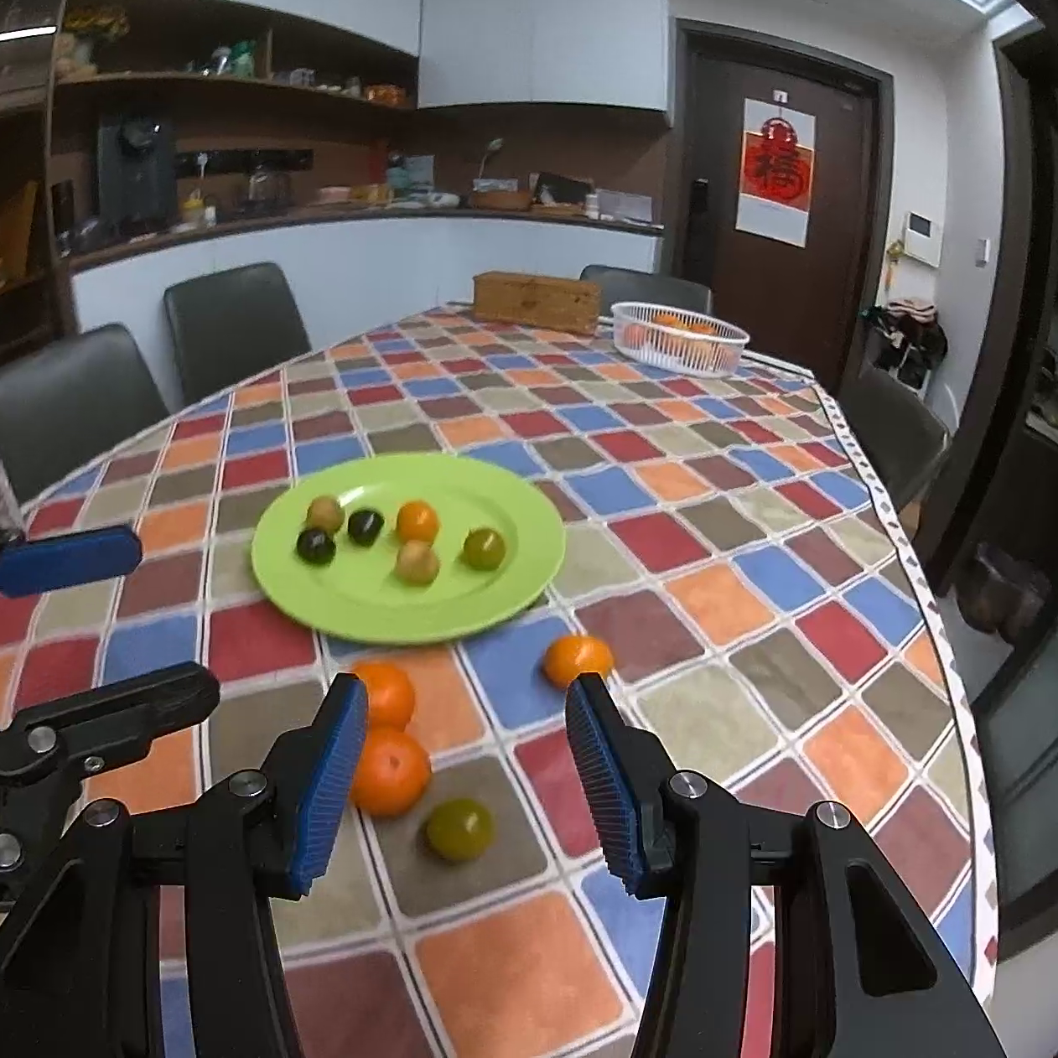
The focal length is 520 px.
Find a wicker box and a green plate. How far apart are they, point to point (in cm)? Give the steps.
Wicker box: pixel (517, 298), depth ~ 95.1 cm
Green plate: pixel (355, 598), depth ~ 32.1 cm
Difference across the image ~ 55.5 cm
Depth difference = 95.1 - 32.1 = 63.0 cm
Distance = sqrt(difference across the image**2 + depth difference**2) = sqrt(55.5**2 + 63.0**2) = 84.0 cm
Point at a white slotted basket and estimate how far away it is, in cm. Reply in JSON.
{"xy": [713, 352], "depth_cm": 73.9}
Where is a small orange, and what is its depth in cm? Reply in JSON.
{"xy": [391, 775], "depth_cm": 19.9}
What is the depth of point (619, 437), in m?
0.546
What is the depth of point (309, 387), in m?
0.659
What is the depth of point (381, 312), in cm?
169.8
